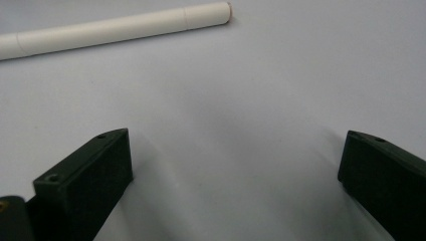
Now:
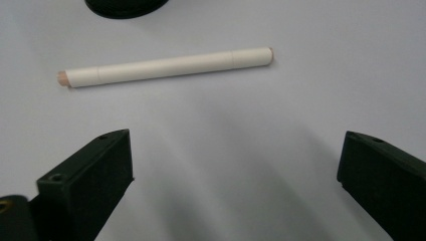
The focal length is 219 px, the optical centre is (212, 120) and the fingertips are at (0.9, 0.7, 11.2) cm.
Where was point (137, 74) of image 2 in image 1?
[71, 42]
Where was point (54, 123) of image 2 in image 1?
out of view
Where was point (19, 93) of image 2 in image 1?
out of view
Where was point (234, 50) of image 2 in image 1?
[187, 6]
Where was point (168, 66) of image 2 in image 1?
[109, 30]
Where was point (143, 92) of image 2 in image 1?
[81, 64]
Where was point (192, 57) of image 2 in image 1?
[137, 18]
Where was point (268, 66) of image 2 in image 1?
[227, 25]
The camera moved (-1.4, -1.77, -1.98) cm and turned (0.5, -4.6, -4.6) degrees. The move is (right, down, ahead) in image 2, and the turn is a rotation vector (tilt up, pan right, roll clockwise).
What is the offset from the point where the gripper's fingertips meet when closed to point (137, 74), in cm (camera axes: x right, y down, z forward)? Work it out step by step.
In image 1: (71, 42)
Lens distortion: small
Without the rotation = (71, 42) rotated by (-0.5, 4.6, 4.6) degrees = (101, 38)
Disparity in x = 101 - 137 = -36 px
Pixels from centre = 101 - 212 = -111 px
Depth = (focal length × move right - pixels from centre × move ahead) / disparity = (219 × (-1.4) - (-111) × (-1.98)) / (-36) = (-306.6 - 219.78) / (-36) = -526.38 / (-36) = 14.6 cm
Right of the camera = (x - centre x) × depth / focal length = (137 - 212) × 14.6 / 219 = -5.0 cm
Down from the camera = (y - centre y) × depth / focal length = (74 - 120) × 14.6 / 219 = -3.1 cm
Offset = (right, down, depth) - fingertips = (-5.0, -3.1, 14.6) - (0.9, 0.7, 11.2) = (-5.9, -3.8, 3.4) cm
Between the fingers? no
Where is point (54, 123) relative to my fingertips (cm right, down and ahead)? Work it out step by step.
In image 1: out of view, so can't triangulate
Estimated depth ≈ 13.8 cm
Right of the camera = (x - centre x) × depth / focal length = (54 - 212) × 13.8 / 219 = -10.0 cm
Down from the camera = (y - centre y) × depth / focal length = (123 - 120) × 13.8 / 219 = 0.2 cm
Offset = (right, down, depth) - fingertips = (-10.0, 0.2, 13.8) - (0.9, 0.7, 11.2) = (-10.9, -0.5, 2.6) cm
Between the fingers? no
